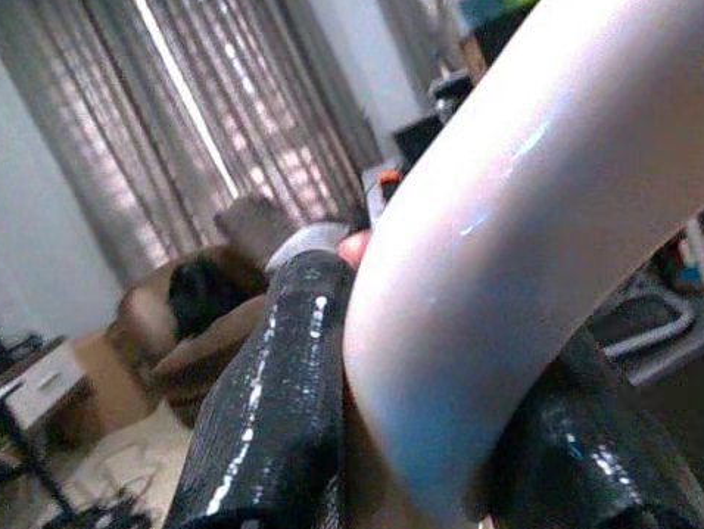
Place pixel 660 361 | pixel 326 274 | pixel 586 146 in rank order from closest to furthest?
1. pixel 586 146
2. pixel 326 274
3. pixel 660 361

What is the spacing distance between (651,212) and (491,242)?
16mm

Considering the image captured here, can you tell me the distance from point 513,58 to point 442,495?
46 mm

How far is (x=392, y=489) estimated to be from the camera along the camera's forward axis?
0.065 m

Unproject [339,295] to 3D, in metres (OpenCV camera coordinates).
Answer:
(-0.002, 0.004, 0.073)

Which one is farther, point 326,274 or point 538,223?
point 326,274

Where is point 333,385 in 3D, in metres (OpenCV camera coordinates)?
(-0.002, 0.012, 0.061)

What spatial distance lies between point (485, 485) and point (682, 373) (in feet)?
3.017

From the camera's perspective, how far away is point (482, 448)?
0.063 m

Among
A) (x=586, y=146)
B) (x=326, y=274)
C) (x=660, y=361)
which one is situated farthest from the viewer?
(x=660, y=361)

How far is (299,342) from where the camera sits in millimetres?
64

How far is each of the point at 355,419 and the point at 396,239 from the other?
0.064ft

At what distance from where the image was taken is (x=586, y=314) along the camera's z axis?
61 millimetres

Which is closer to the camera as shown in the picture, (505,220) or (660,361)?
(505,220)

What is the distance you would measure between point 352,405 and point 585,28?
0.044m

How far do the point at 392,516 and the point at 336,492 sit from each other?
0.048ft

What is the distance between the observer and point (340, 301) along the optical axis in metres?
0.072

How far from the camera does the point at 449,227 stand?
0.057 metres

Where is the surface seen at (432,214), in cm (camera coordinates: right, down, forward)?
(0.8, -0.5, 5.9)

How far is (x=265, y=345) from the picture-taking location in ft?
0.211

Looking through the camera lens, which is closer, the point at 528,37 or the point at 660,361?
the point at 528,37

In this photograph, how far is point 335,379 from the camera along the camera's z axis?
62 millimetres

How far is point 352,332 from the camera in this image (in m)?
0.065
